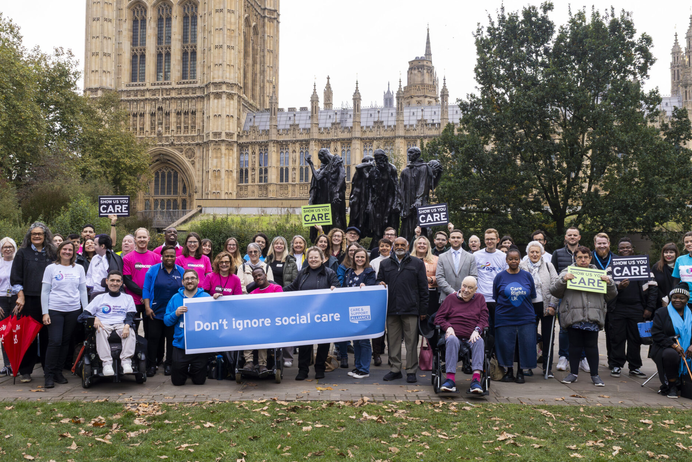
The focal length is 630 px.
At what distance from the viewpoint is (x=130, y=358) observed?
768 centimetres

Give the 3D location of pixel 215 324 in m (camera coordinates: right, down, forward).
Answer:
(-1.62, 1.16, 7.78)

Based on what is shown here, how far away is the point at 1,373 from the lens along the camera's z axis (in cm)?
839

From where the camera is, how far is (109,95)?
44.4 meters

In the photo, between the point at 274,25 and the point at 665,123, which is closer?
the point at 665,123

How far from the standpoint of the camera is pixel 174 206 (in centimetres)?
5327

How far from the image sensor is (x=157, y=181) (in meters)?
53.3

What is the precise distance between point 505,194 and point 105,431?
18915mm

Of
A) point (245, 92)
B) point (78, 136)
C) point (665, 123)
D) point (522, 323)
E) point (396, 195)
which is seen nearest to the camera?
point (522, 323)

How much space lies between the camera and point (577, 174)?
22523 millimetres

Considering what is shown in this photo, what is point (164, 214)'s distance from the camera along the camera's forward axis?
166ft

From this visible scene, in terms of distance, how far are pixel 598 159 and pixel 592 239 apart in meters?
2.94

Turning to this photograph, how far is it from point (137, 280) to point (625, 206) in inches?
696

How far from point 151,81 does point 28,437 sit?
51.7 metres

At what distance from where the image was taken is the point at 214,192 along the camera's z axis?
51.7 meters

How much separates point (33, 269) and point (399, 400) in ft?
15.7

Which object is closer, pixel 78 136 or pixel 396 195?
pixel 396 195

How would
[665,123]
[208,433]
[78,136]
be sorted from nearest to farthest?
[208,433] → [665,123] → [78,136]

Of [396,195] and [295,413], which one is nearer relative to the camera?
[295,413]

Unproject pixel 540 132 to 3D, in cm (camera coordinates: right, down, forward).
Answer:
(690, -349, 2261)

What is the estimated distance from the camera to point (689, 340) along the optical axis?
24.7ft

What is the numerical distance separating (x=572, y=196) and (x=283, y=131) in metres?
34.4

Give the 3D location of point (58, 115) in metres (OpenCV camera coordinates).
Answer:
(-17.14, -6.88, 37.03)
